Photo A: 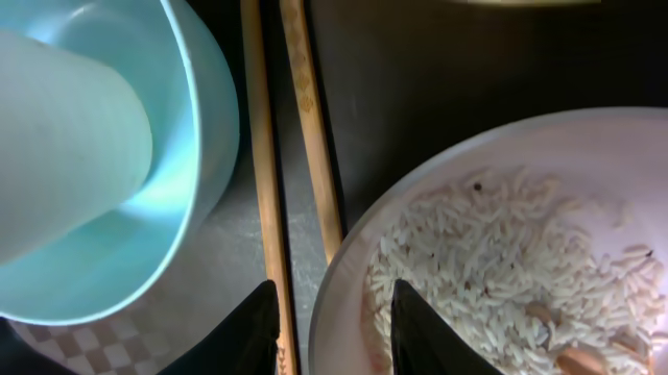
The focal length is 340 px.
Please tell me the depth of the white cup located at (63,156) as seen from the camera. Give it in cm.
8.8
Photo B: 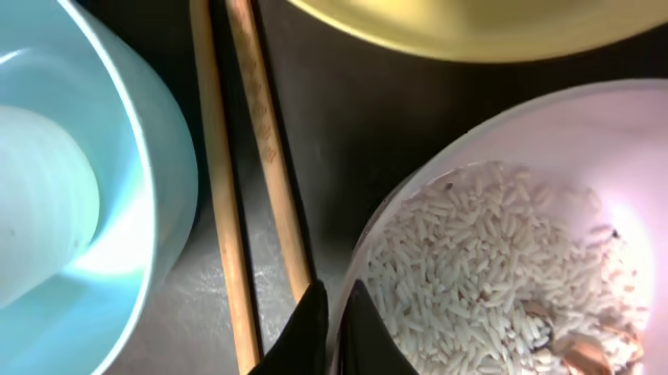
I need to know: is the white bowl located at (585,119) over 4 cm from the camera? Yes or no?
yes
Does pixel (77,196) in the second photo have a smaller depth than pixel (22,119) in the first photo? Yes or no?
no
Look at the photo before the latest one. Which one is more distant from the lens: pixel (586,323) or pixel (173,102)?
pixel (173,102)
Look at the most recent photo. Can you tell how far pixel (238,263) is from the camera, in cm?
11.8
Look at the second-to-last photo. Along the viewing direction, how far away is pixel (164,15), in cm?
11.8
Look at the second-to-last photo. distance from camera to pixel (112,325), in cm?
15.8
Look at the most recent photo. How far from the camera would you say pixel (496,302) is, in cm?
10.5
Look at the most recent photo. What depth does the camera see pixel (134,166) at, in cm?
11.5
